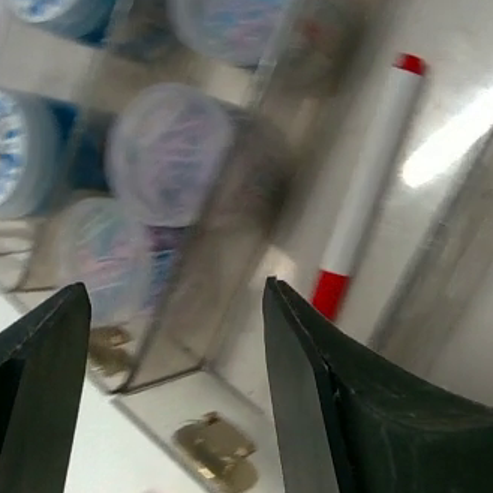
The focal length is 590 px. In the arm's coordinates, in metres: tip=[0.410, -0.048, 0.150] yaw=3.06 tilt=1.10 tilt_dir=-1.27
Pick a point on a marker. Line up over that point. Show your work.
Marker: at (388, 128)
Spot straight below the gripper: (360, 286)
Gap right in the image ≈ 0.016 m
Gap up in the image ≈ 0.064 m
Image right, in the arm's axes = (cos(yaw), sin(yaw)) = (cos(3.06), sin(3.06)) = (-0.997, 0.082)
Image up, in the arm's axes = (-sin(yaw), cos(yaw)) = (-0.082, -0.997)
Move = gap right × image right + gap up × image up = 0.016 × (-0.997, 0.082) + 0.064 × (-0.082, -0.997) = (-0.021, -0.062) m
Goal = tip + move = (0.410, -0.048) + (-0.021, -0.062) = (0.389, -0.110) m
Length of the move = √((-0.021)² + (-0.062)²) = 0.065 m
Lined up already (within 0.02 m)? 0.065 ≥ 0.02, so no
